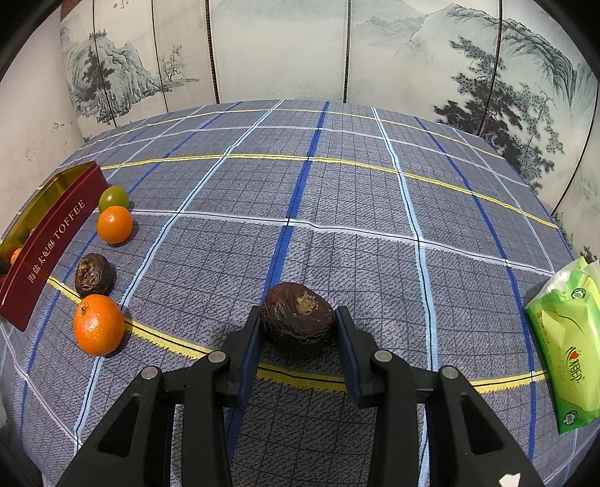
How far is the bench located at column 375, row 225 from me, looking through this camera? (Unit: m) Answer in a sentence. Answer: The depth of the bench located at column 375, row 225 is 0.18 m.
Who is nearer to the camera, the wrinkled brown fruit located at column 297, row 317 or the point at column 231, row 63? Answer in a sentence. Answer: Looking at the wrinkled brown fruit located at column 297, row 317 and the point at column 231, row 63, the camera sits closer to the wrinkled brown fruit located at column 297, row 317.
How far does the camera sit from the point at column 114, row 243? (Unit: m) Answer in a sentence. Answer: Along the camera's viewing axis, the point at column 114, row 243 is 0.16 m out.
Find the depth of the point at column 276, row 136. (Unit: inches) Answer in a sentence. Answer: Seen from the camera, the point at column 276, row 136 lies at a depth of 12 in.
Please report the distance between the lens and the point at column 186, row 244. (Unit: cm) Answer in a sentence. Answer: The estimated depth of the point at column 186, row 244 from the camera is 17 cm.
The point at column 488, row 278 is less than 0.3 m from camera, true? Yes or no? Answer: yes
